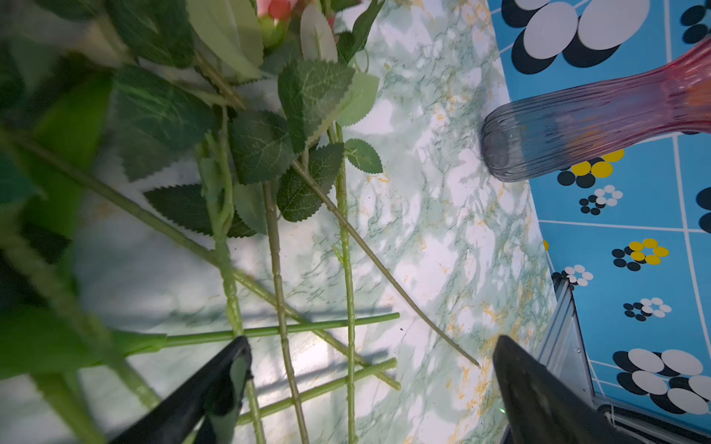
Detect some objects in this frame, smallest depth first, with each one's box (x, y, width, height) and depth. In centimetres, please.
artificial flower stem: [95, 13, 42, 52]; 9.3 cm
artificial flower stem: [59, 370, 31, 46]; 10.5 cm
artificial flower stem: [195, 51, 50, 58]; 11.2 cm
artificial flower stem: [197, 108, 69, 336]; 12.2 cm
artificial flower stem: [163, 313, 237, 35]; 12.3 cm
artificial flower stem: [263, 182, 45, 262]; 15.1 cm
artificial flower stem: [236, 358, 161, 68]; 15.2 cm
artificial flower stem: [336, 159, 22, 285]; 17.3 cm
pink glass vase: [482, 37, 229, 145]; 31.3 cm

